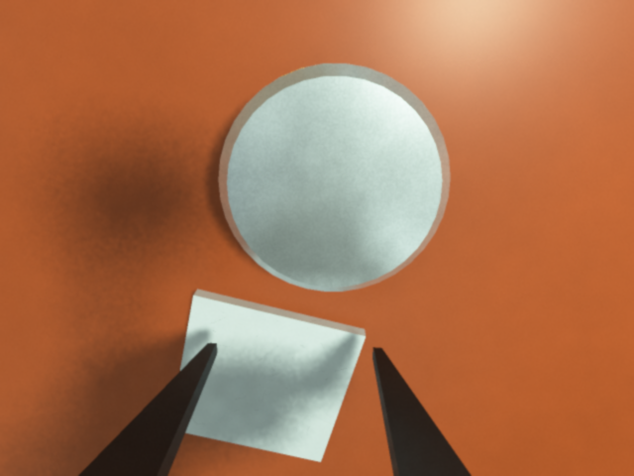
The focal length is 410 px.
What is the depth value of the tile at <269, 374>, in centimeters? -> I'd estimate 20.9cm.
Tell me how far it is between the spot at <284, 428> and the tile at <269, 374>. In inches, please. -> Estimated: 1.4in.
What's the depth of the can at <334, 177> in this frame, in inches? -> Around 5.7in.
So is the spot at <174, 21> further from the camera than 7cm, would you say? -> yes
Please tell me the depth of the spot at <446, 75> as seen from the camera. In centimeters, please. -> That's 16.5cm.
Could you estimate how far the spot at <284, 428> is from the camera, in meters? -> Approximately 0.222m.
